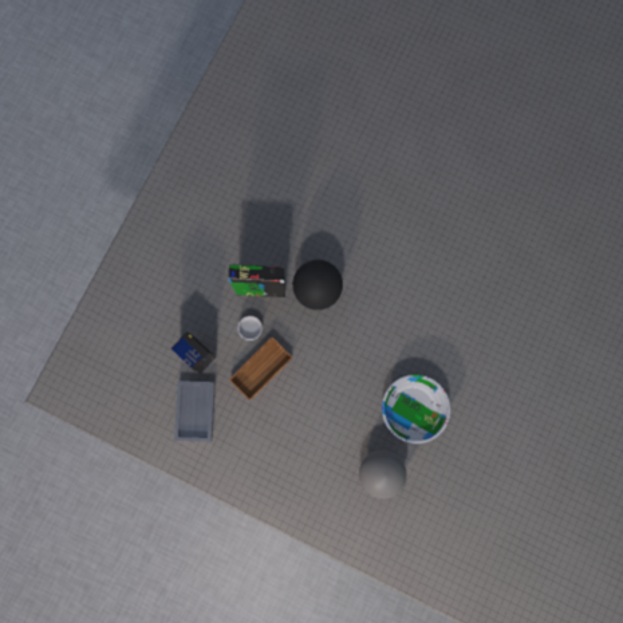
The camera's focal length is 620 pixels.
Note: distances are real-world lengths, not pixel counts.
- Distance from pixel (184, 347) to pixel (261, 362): 0.11 m
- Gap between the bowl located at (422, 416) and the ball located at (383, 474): 0.02 m
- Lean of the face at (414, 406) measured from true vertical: 90 deg
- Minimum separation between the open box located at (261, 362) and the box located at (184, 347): 0.03 m
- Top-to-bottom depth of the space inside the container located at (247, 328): 0.01 m
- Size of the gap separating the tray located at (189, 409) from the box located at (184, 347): 0.01 m
